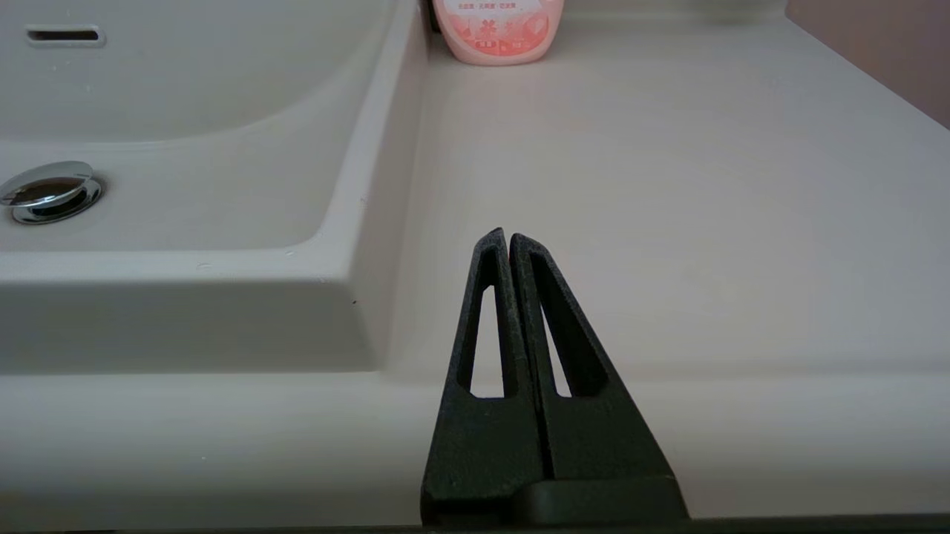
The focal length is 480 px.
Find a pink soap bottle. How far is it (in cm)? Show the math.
Pixel: (499, 32)
Edges: (442, 32), (554, 32)
Size in pixels = 554 − 442 = 112 px
Physical size ≈ 9.2 cm
Distance from the camera = focal length × physical size / size in pixels = 480 × 9.2 / 112 = 39.4 cm
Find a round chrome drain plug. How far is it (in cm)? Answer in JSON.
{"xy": [50, 191], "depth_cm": 37.5}
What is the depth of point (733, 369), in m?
0.204
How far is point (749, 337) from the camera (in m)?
0.216
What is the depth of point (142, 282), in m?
0.163
